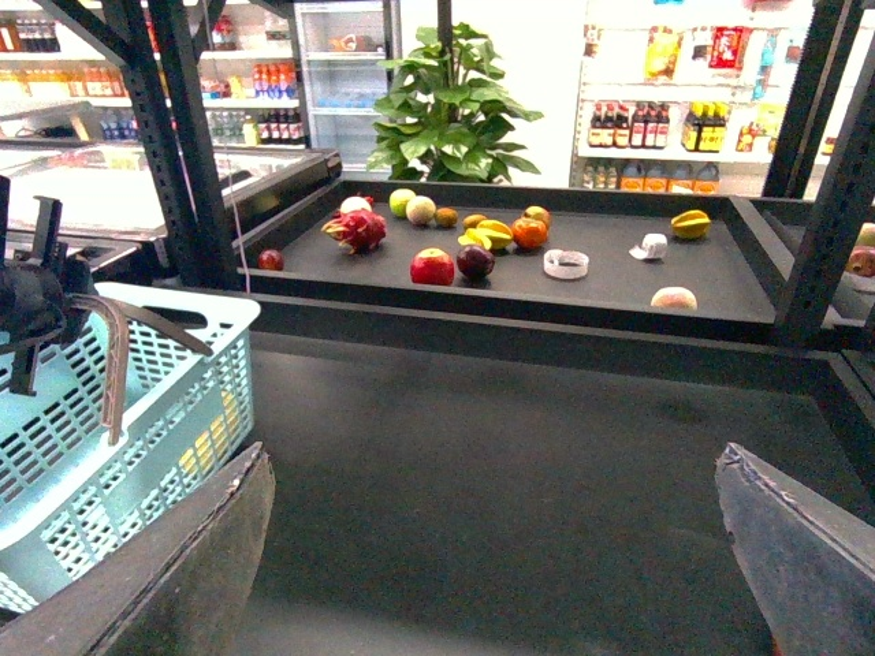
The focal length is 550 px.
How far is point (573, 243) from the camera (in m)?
1.359
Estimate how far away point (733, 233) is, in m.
1.375
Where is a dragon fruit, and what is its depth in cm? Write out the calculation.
Pixel: (360, 231)
Edge pixels: (339, 213), (378, 245)
Size in pixels = sqrt((378 - 339)^2 + (245 - 213)^2) = 50 px
True size: about 12.1 cm
Distance from the camera = focal length * true size / size in pixels = 550 * 12.1 / 50 = 133.1 cm
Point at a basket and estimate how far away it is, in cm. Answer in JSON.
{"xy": [77, 495], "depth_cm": 41.5}
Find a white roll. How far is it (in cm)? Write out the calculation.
Pixel: (566, 265)
Edge pixels: (545, 262), (587, 267)
Size in pixels = sqrt((587 - 545)^2 + (267 - 262)^2) = 42 px
True size: about 9.3 cm
Distance from the camera = focal length * true size / size in pixels = 550 * 9.3 / 42 = 121.8 cm
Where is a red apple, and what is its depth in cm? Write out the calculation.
Pixel: (432, 267)
Edge pixels: (410, 266), (453, 266)
Size in pixels = 453 - 410 = 43 px
True size: about 9.0 cm
Distance from the camera = focal length * true size / size in pixels = 550 * 9.0 / 43 = 115.1 cm
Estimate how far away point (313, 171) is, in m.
1.549
